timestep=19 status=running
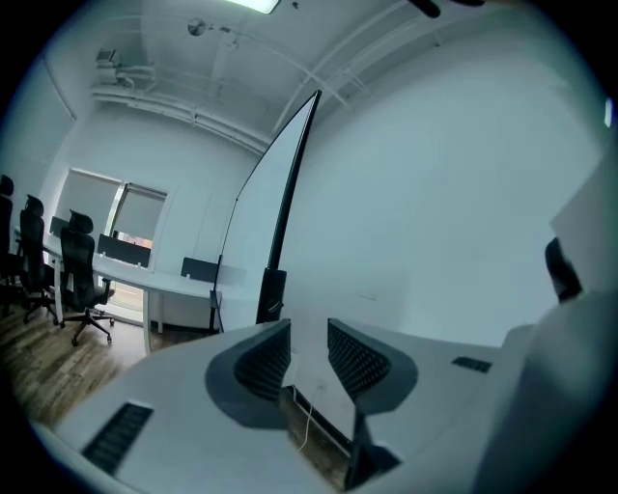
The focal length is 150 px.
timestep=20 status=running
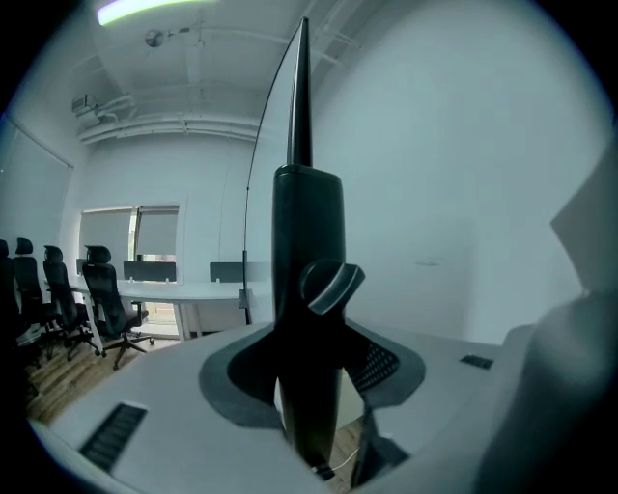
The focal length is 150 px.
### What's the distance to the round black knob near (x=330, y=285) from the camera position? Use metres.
The depth is 0.072 m.

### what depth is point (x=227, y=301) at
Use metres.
It's roughly 1.125 m from the lens.

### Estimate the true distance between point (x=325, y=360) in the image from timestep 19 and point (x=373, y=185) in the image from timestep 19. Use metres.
Somewhere around 1.232 m.

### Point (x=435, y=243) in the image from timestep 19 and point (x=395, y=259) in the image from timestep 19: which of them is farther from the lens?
Point (x=395, y=259) in the image from timestep 19, I'd say.

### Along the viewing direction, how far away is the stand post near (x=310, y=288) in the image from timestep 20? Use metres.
The depth is 0.070 m.

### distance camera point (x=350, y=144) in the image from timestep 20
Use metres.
0.966 m or so.

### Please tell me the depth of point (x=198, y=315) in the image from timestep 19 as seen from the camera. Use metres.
Its depth is about 1.521 m.

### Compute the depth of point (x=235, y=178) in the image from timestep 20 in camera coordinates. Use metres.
Roughly 1.781 m.

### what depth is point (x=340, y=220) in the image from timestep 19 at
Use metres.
Maybe 1.076 m.

